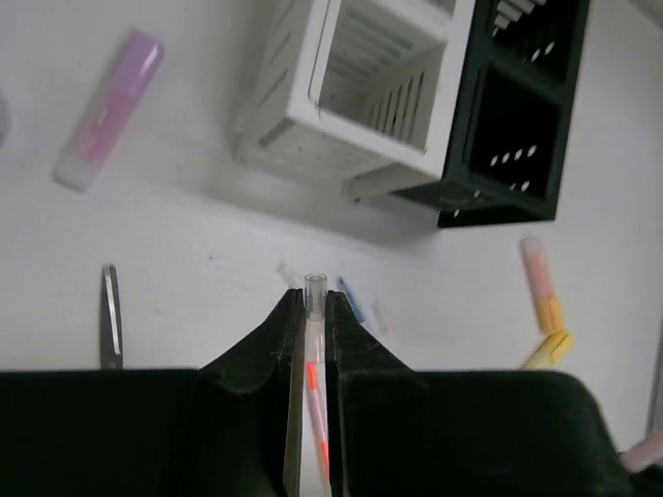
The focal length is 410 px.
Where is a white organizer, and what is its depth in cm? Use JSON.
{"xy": [353, 104], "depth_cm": 35.0}
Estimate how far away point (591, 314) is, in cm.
51.7
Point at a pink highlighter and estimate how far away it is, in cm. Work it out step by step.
Position in the image: (97, 135)
Edges: (69, 185), (152, 39)
Apparent size = √((152 - 69)² + (185 - 39)²) = 168 px
True size ≈ 11.8 cm
Distance = focal length × true size / apparent size = 410 × 11.8 / 168 = 28.8 cm
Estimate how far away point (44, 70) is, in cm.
27.3
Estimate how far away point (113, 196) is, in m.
0.291
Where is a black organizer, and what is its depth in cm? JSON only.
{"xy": [512, 119], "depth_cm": 32.9}
